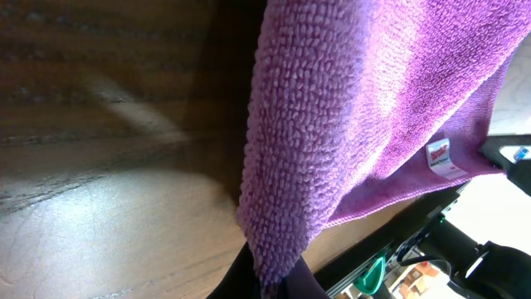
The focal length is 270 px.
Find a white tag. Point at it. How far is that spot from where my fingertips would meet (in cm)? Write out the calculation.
Where the fingertips would meet: at (264, 245), depth ≈ 9.5 cm
White tag: at (443, 167), depth ≈ 21.3 cm
Ahead = object depth - fingertip depth = 21.3 - 9.5 = 11.8 cm
Right of the fingertips ≈ 14.1 cm
Down from the fingertips ≈ -2.0 cm
Distance = √(ahead² + right² + down²) = √(11.8² + 14.1² + (-2.0)²) = 18.5 cm
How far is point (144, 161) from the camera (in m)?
0.077
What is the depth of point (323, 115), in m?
0.074
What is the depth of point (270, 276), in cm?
7.0
